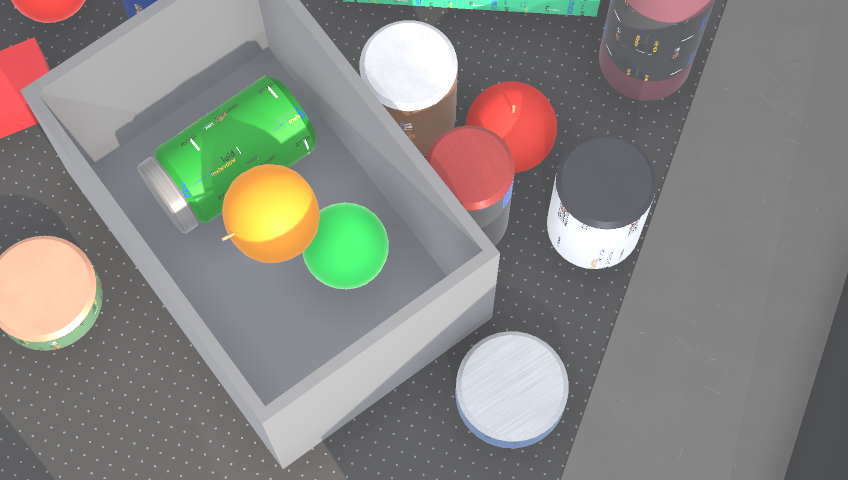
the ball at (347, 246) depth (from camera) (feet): 4
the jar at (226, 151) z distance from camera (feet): 4
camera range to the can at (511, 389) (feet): 4
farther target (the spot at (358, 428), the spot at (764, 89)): spot at (764, 89)
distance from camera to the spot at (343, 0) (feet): 5
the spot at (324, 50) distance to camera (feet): 4
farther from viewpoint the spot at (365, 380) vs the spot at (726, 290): spot at (726, 290)
